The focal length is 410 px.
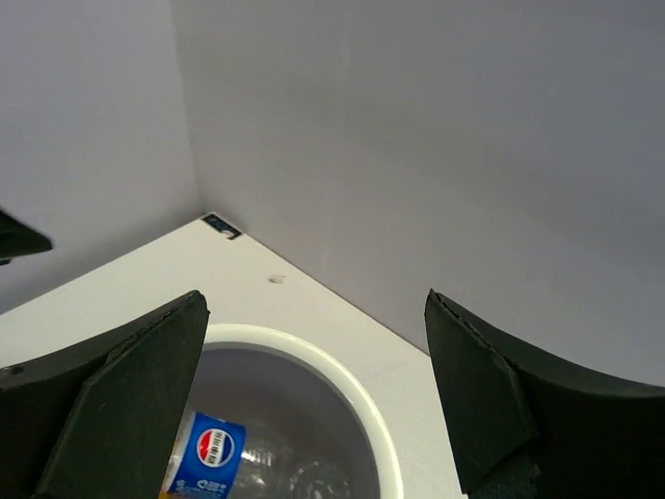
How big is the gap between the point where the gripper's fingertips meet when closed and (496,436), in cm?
8.0

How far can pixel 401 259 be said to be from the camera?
0.618 meters

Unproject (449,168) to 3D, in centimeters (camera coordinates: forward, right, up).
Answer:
(49.8, 14.3, 10.6)

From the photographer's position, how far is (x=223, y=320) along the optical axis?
2.306ft

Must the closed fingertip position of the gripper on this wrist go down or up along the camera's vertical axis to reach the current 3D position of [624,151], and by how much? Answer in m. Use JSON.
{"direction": "up", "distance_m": 0.113}

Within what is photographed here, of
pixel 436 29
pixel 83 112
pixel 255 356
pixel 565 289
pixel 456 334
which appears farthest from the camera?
pixel 83 112

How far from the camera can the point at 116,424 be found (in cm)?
8.9

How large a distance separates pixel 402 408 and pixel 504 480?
55.4 cm

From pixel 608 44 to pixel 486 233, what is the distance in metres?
0.225

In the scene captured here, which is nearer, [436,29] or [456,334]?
[456,334]

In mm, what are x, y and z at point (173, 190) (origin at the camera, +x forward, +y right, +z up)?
(878, -346, 141)

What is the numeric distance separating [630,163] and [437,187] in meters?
0.204

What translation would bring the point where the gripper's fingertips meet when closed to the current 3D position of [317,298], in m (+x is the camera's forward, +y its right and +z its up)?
(0.608, -0.022, -0.063)

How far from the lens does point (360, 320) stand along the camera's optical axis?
2.377ft

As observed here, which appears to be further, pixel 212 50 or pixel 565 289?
pixel 212 50

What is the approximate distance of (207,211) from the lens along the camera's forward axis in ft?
3.141

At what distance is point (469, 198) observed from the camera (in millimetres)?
498

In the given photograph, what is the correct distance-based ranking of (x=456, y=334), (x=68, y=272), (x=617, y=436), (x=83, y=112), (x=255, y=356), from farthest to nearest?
(x=68, y=272) → (x=83, y=112) → (x=255, y=356) → (x=456, y=334) → (x=617, y=436)

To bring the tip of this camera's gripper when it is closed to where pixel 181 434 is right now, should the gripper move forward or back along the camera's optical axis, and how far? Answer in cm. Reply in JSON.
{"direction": "forward", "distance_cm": 14.2}

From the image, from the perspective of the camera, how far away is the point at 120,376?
0.090 metres

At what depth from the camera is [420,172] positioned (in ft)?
1.733

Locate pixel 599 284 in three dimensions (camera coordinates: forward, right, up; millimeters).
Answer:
(441, 291, -31)

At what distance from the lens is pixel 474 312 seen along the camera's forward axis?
1.879 ft

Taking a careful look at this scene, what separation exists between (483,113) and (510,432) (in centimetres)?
43.0

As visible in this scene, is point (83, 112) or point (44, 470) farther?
point (83, 112)

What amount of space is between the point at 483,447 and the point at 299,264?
72.2cm
